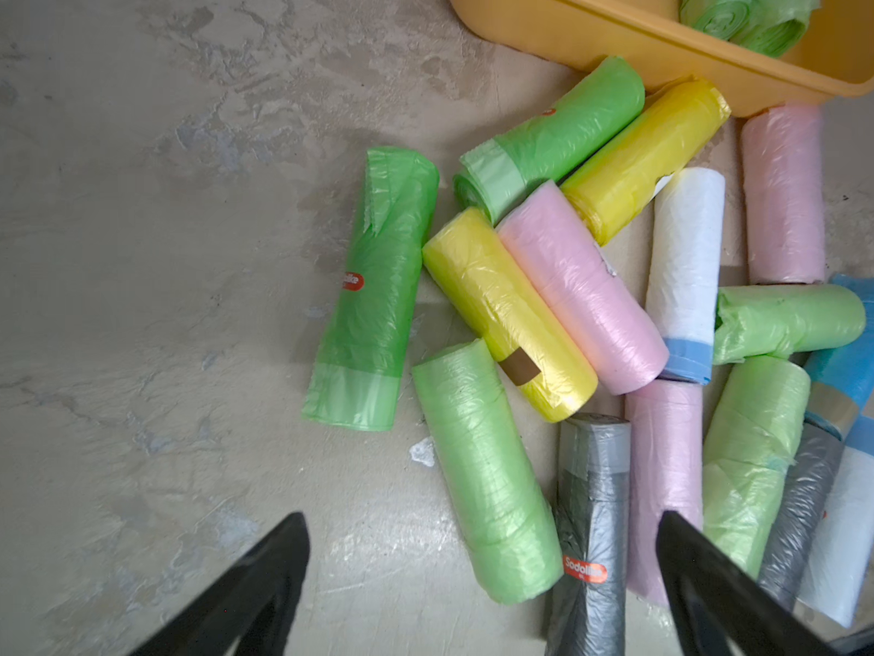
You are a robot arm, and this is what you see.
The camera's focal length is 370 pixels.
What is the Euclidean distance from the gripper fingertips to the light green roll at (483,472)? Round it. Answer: I estimate 4 in.
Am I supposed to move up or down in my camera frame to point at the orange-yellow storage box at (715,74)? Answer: Up, as the camera sees it.
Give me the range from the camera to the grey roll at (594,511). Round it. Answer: It's roughly 9 in from the lens.
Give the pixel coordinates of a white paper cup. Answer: I don't see the white paper cup anywhere in the frame.
